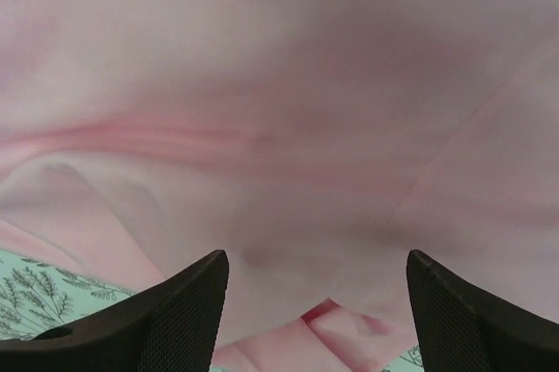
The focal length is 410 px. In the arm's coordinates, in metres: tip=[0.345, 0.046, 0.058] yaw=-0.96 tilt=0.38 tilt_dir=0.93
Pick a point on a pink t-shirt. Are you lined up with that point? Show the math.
Pink t-shirt: pixel (315, 116)
Where the gripper would land: (330, 199)
Error right in the image ~ -0.006 m
Error up in the image ~ 0.040 m
Image right, in the arm's axes = (cos(yaw), sin(yaw)) = (cos(-0.96), sin(-0.96)) = (0.574, -0.819)
Image up, in the arm's axes = (-sin(yaw), cos(yaw)) = (0.819, 0.574)
Move = error right * image right + error up * image up = -0.006 * (0.574, -0.819) + 0.040 * (0.819, 0.574) = (0.029, 0.028) m
Goal = tip + move = (0.345, 0.046) + (0.029, 0.028) = (0.374, 0.074) m
Distance to move = sqrt(0.029**2 + 0.028**2) = 0.040 m
Lined up (within 0.02 m)? 0.040 >= 0.02, so no
